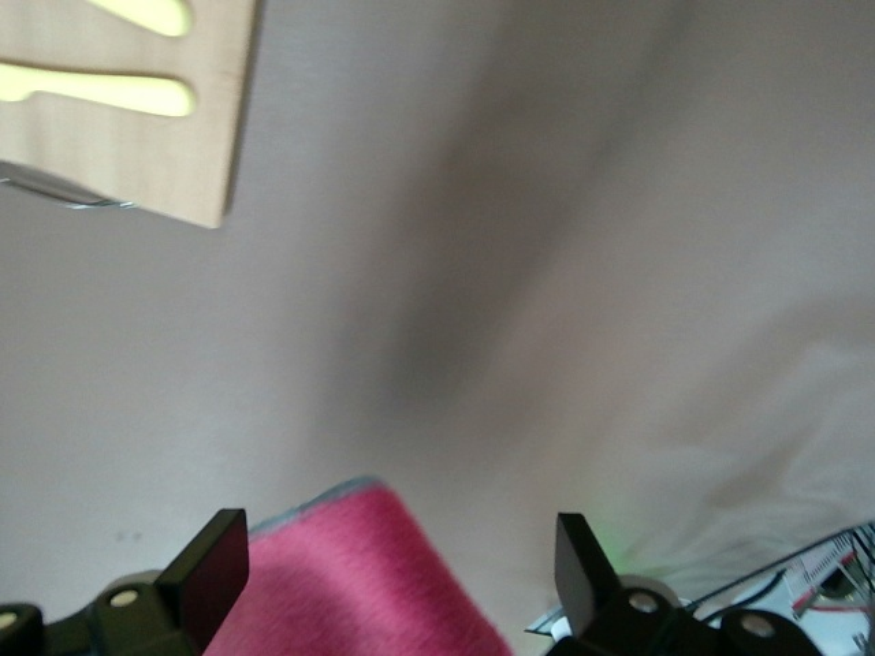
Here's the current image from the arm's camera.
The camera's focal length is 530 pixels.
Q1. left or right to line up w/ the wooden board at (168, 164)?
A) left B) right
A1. A

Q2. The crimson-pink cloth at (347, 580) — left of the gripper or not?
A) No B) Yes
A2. B

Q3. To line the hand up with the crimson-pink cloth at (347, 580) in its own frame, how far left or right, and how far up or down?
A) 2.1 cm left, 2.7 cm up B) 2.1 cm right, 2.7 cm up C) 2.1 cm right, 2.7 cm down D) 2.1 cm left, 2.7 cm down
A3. D

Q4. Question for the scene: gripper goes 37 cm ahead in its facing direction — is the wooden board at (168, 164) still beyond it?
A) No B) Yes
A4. A

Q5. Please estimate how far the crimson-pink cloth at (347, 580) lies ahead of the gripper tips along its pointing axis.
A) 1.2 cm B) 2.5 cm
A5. A

